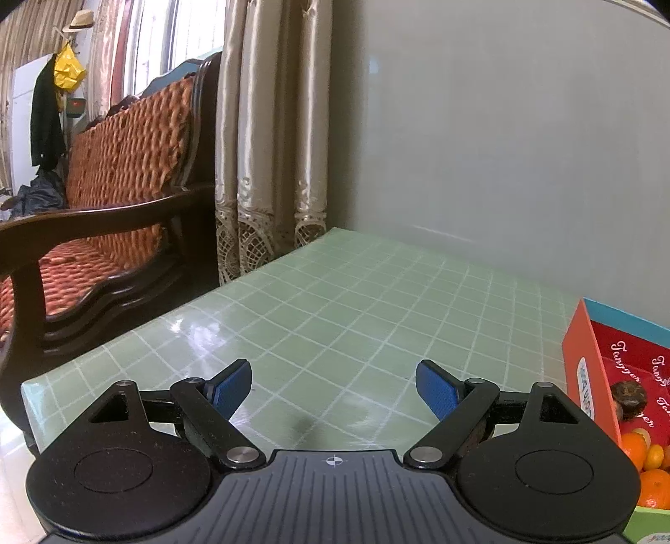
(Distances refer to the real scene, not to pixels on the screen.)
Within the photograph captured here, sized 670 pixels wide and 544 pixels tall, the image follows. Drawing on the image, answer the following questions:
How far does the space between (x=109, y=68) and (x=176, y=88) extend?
1.131m

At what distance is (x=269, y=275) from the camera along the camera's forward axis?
0.370 metres

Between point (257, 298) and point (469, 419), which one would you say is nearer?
point (469, 419)

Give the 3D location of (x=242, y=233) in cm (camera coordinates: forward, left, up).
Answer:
(53.3, 16.2, 9.9)

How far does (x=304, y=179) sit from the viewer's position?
0.536 metres

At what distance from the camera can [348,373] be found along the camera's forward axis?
22.9 cm

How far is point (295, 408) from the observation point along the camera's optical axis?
196 mm

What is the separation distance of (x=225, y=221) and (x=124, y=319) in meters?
0.288

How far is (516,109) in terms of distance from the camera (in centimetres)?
36.4

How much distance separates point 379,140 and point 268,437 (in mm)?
507

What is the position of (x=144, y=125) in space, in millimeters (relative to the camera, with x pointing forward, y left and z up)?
(654, 519, 450)

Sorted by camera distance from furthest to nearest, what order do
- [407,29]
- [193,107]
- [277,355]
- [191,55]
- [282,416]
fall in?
[191,55], [193,107], [407,29], [277,355], [282,416]

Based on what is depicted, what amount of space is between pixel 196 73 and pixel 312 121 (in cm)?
32.9

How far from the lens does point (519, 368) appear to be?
0.776 ft

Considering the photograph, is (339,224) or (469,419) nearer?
(469,419)

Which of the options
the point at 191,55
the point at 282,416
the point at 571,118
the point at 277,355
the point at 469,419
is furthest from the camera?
the point at 191,55

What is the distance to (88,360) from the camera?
202 mm

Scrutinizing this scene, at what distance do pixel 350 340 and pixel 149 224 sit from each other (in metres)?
0.446

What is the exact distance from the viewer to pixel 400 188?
1.727 feet

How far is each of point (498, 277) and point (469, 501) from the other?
0.427 metres

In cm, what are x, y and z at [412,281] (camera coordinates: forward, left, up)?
(37.9, -9.7, 0.9)

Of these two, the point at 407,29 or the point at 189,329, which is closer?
the point at 189,329

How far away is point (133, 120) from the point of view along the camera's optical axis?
0.713m
